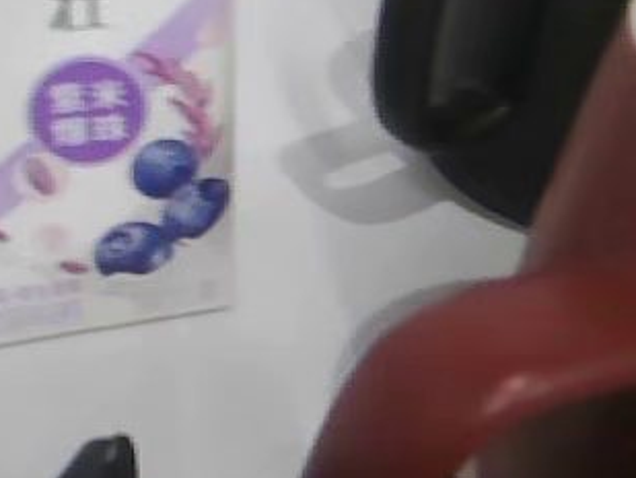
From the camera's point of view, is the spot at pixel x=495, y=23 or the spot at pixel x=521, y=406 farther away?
spot at pixel x=495, y=23

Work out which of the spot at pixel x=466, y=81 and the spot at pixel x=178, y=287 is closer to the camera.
spot at pixel x=178, y=287

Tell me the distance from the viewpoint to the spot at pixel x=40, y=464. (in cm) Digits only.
16.1

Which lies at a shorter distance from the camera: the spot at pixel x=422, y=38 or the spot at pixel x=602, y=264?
spot at pixel x=602, y=264

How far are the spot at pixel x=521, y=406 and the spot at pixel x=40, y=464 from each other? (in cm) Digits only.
9.4

